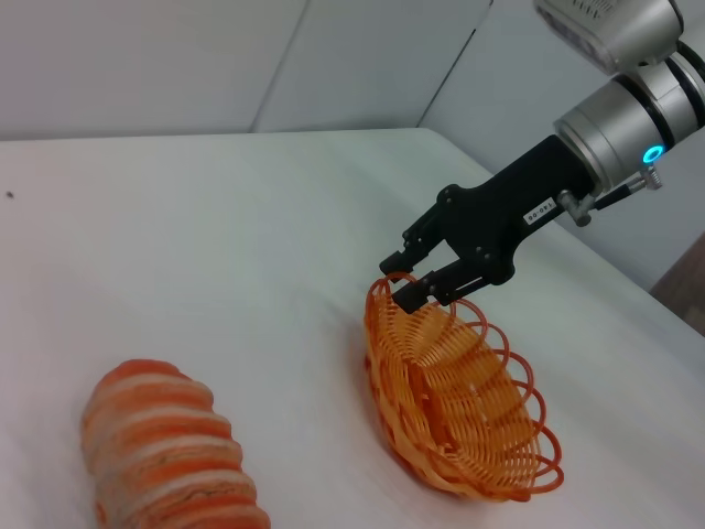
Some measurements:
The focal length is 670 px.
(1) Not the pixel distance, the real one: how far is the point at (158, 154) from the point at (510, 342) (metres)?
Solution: 0.332 m
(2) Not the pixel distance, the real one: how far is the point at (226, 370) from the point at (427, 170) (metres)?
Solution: 0.499 m
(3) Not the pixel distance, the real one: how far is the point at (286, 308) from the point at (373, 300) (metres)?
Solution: 0.062 m
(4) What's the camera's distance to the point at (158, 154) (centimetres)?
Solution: 54.1 cm
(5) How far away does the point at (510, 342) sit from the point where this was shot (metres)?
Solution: 0.578 m
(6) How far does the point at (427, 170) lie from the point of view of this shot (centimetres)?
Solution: 82.1 cm
